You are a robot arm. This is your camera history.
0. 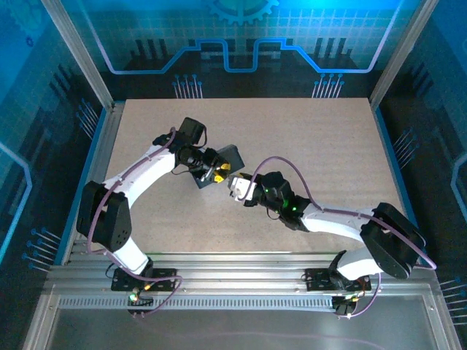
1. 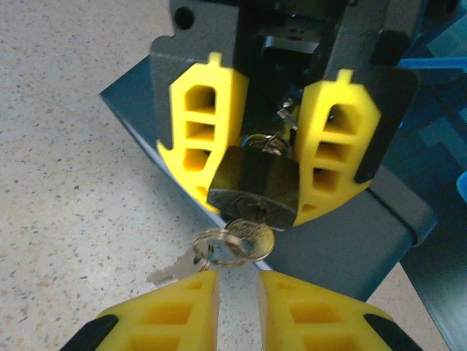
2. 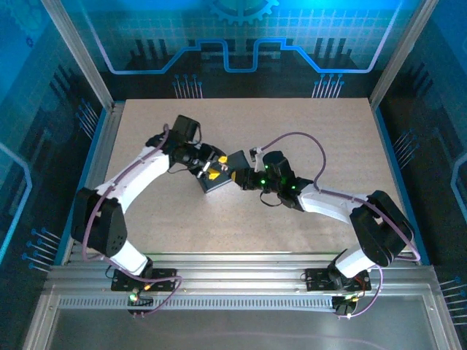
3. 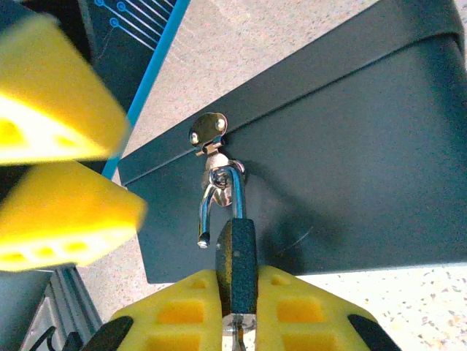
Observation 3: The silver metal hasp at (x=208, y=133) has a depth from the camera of 131 mm.
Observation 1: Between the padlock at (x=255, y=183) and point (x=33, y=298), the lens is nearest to the padlock at (x=255, y=183).
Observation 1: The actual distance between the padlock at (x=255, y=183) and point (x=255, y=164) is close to 7 mm.
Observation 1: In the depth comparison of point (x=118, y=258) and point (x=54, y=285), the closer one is point (x=54, y=285).
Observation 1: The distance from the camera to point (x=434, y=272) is 479 mm.
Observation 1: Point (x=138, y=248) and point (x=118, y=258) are 18 mm apart.
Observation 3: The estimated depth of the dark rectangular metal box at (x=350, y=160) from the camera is 92 mm.
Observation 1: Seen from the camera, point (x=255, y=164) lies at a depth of 99 mm.
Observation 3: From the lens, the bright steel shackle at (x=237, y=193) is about 101 mm away.
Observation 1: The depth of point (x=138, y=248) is 238 mm.
